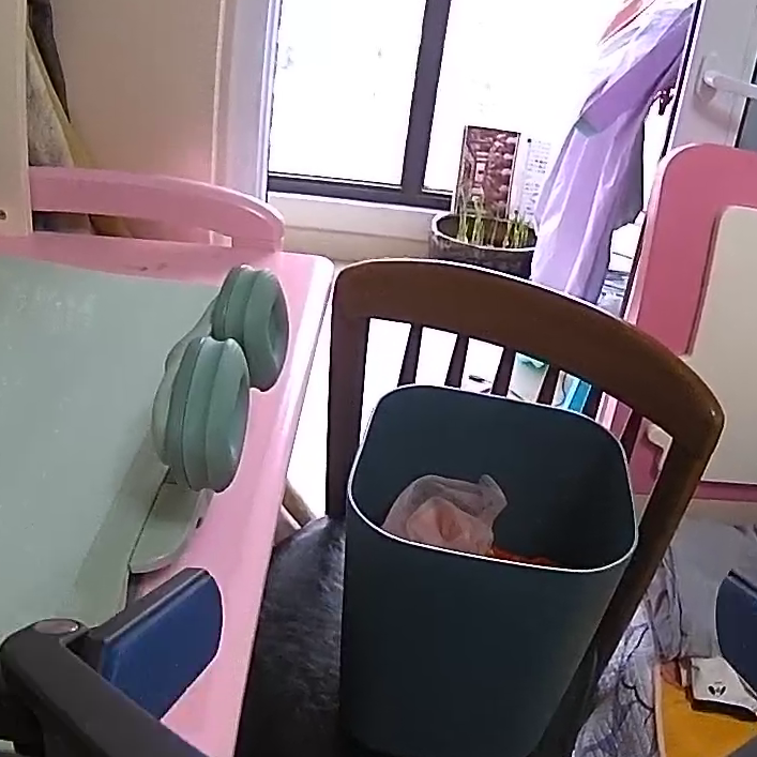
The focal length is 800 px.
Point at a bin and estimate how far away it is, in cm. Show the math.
Position in the image: (464, 654)
Endpoints: (345, 559), (607, 602)
Span in pixels = sqrt((607 - 345)^2 + (602 - 559)^2) = 266 px
Physical span ≈ 19.7 cm
Depth = focal length * physical span / span in pixels = 800 * 19.7 / 266 = 59.2 cm
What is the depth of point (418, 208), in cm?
278.8
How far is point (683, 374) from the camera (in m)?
0.760
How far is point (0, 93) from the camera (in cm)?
74.3
